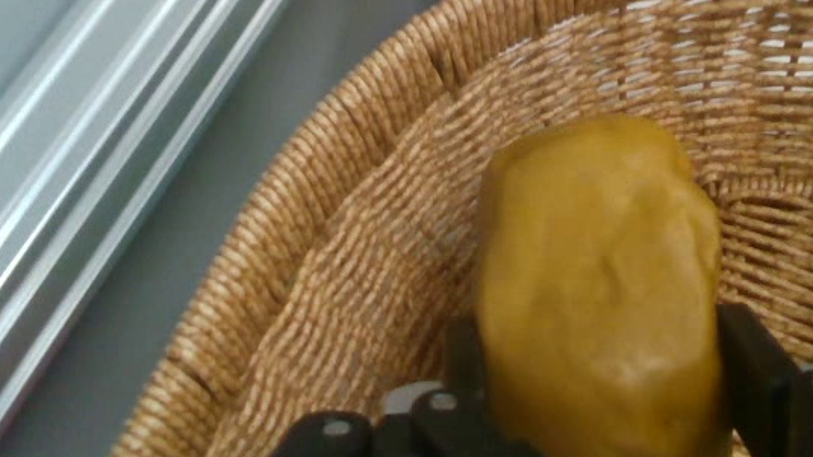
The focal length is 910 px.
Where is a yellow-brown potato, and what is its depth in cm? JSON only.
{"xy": [600, 229], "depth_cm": 17.3}
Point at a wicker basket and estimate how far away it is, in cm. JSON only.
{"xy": [747, 21], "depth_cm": 24.5}
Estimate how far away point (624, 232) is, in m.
0.172
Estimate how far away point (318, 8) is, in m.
0.612
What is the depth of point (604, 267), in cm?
16.9
